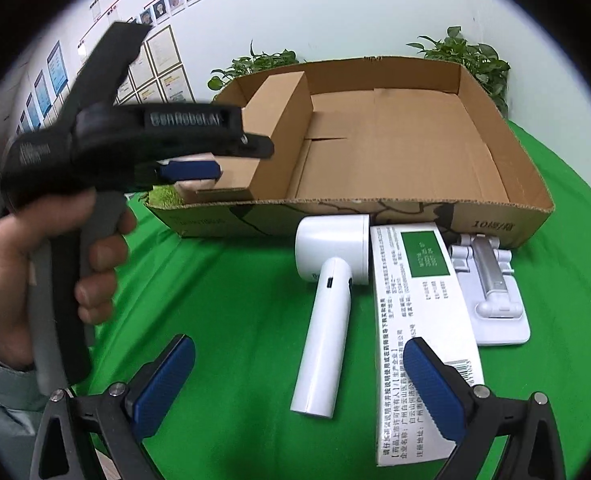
camera range to the surface at (347, 291): 15.6 cm.
larger camera distance the surface at (469, 159) or the surface at (373, 260): The surface at (469, 159).
measured distance the surface at (469, 159) to the surface at (347, 291): 24.4 cm.
measured depth of the surface at (246, 372): 15.3 cm.
